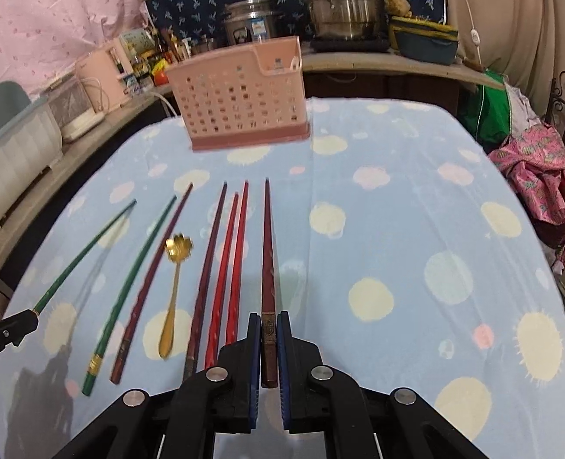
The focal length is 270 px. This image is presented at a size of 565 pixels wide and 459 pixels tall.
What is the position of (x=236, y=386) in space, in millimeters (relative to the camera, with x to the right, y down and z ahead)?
(-13, 45, 67)

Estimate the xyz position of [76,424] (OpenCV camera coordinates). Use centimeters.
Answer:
(-17.0, 15.7, 12.6)

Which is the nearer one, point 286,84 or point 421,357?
point 421,357

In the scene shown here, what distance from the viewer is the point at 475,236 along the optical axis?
204 mm

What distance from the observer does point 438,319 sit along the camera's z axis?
0.160 metres

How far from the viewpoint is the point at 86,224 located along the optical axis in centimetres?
31.3

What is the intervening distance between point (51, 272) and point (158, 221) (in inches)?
7.21

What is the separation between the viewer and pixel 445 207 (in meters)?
0.236

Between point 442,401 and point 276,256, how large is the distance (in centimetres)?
17.0

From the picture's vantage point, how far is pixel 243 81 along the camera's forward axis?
1.021 feet

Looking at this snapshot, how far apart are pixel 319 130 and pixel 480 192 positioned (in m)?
0.241

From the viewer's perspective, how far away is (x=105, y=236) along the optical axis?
0.284 m

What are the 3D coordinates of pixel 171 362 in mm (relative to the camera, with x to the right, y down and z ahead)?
(-81, 96, 167)

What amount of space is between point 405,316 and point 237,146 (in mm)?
317

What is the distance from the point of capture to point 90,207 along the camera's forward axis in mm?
340

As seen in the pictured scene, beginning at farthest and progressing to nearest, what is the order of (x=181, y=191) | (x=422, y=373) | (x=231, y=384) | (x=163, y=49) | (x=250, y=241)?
(x=163, y=49) > (x=181, y=191) > (x=250, y=241) > (x=422, y=373) > (x=231, y=384)

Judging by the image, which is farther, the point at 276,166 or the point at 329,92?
the point at 329,92

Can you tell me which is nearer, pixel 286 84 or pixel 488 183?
pixel 488 183

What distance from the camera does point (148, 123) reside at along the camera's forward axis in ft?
2.336

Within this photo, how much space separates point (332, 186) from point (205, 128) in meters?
0.217

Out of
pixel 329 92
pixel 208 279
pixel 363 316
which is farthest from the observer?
pixel 329 92

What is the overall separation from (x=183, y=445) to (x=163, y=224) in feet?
0.867

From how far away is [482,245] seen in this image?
0.643 feet
